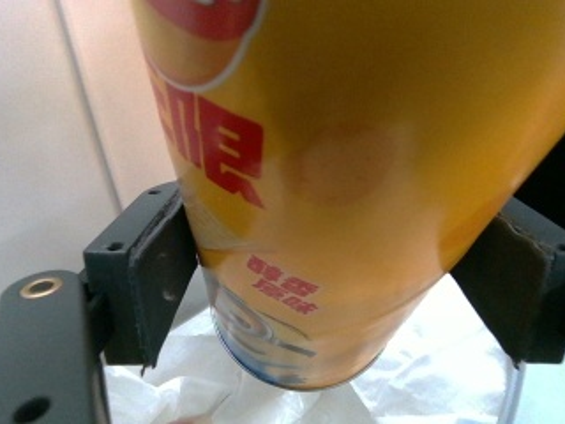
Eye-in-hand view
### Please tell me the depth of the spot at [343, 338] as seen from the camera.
Around 0.09 metres

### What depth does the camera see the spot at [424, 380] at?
Around 0.36 metres

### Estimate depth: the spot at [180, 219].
Around 0.09 metres

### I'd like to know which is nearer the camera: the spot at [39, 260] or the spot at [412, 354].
The spot at [39, 260]

